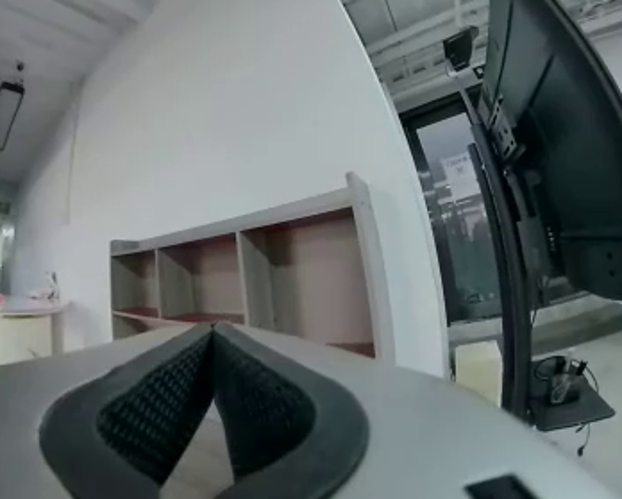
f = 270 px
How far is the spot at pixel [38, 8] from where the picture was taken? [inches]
26.2
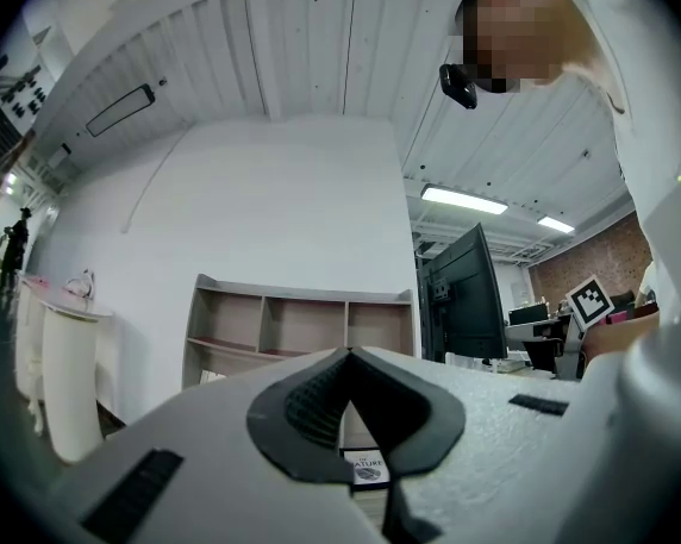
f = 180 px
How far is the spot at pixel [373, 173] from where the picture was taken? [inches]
41.0
